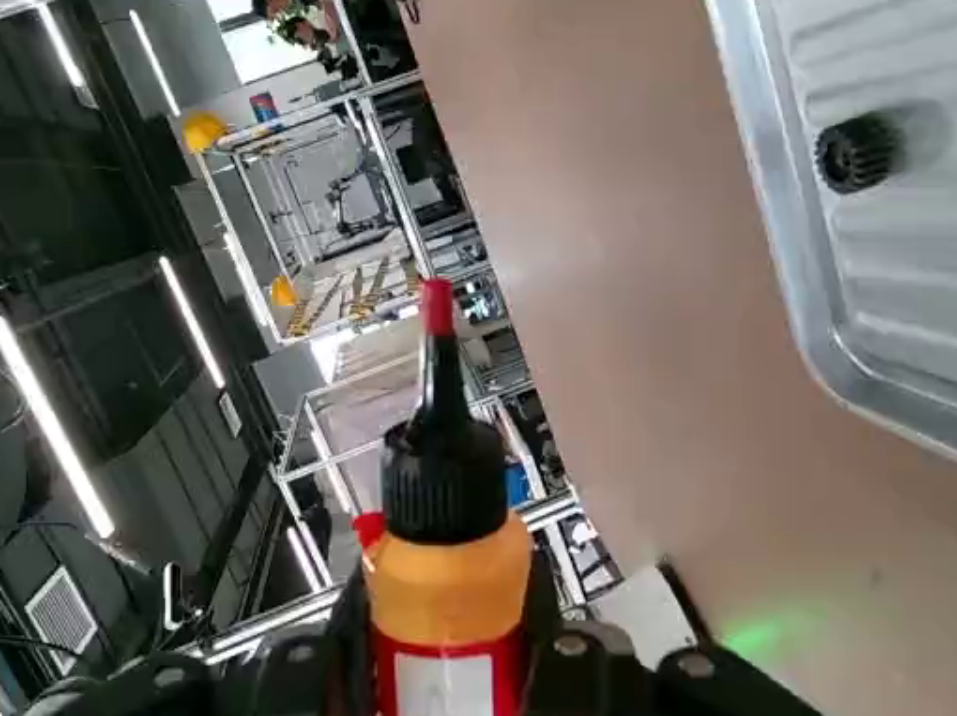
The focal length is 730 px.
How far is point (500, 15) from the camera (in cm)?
59.7
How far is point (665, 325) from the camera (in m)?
0.49
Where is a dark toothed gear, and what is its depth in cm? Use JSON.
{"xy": [854, 150], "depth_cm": 21.3}
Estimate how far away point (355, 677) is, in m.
0.12
